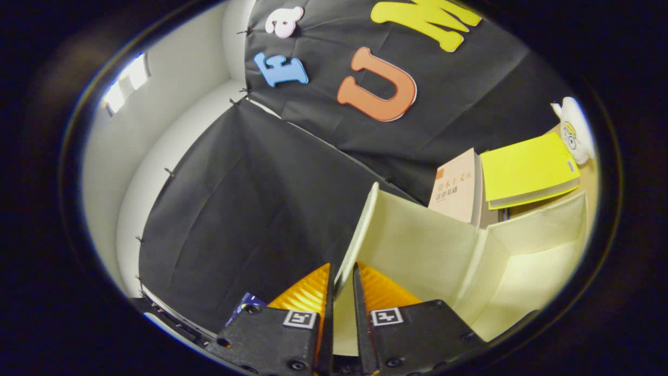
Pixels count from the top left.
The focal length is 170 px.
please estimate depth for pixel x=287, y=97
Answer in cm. About 78.0 centimetres.
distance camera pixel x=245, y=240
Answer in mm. Roughly 713 millimetres.
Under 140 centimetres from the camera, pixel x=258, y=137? yes
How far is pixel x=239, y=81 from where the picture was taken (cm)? Pixel x=239, y=81 sits about 151.1 centimetres away.
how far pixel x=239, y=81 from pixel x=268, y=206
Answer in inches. ~78.2 inches
